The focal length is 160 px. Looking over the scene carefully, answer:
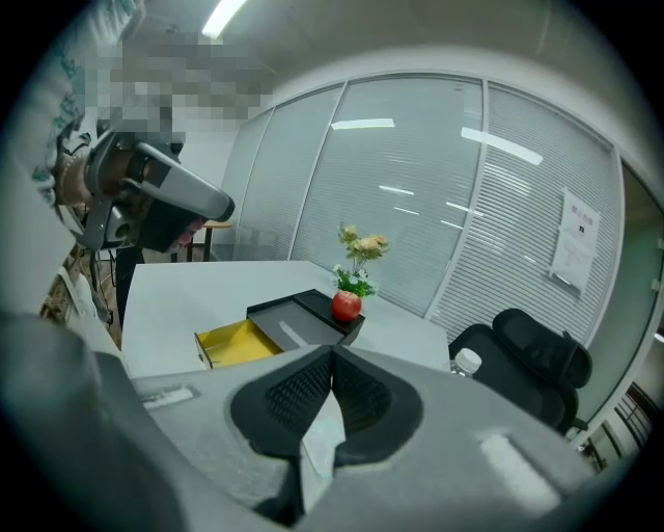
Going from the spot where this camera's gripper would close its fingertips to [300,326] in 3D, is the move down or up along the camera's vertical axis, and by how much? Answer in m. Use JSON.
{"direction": "down", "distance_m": 0.084}

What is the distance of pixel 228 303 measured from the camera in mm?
422

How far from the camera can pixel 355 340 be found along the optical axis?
459 millimetres

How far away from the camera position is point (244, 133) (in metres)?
1.97

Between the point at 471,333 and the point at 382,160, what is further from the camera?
the point at 382,160

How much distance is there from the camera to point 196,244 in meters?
2.42

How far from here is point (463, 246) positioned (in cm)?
65.1

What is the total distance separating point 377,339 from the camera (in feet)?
1.62

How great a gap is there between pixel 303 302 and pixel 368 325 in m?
0.28

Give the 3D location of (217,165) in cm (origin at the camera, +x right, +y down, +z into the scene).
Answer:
(-209.1, -185.5, 216.7)

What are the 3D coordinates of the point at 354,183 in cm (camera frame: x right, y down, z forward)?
(14.8, -58.1, 99.5)

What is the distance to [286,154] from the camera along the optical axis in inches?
53.85

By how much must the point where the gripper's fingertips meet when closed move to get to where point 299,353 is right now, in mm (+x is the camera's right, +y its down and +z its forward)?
(-14, 1, -16)

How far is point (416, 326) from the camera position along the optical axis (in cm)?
65.9

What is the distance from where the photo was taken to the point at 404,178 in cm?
81.3

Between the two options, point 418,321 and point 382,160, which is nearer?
point 418,321

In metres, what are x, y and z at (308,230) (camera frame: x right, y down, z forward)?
(-0.193, -0.304, 1.230)

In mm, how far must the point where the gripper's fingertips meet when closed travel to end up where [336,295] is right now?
303

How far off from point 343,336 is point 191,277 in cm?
56.5

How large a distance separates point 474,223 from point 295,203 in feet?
4.29

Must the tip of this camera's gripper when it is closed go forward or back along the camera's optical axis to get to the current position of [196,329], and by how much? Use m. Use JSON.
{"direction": "forward", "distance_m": 0.178}

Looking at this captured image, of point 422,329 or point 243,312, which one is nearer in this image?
point 243,312

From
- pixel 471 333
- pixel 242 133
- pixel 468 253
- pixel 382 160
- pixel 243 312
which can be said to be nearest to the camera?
pixel 243 312

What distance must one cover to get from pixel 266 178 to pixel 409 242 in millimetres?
1645

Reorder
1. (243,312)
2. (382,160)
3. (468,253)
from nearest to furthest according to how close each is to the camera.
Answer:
(243,312) < (468,253) < (382,160)

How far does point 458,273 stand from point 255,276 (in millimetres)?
988

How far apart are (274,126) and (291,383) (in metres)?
2.43
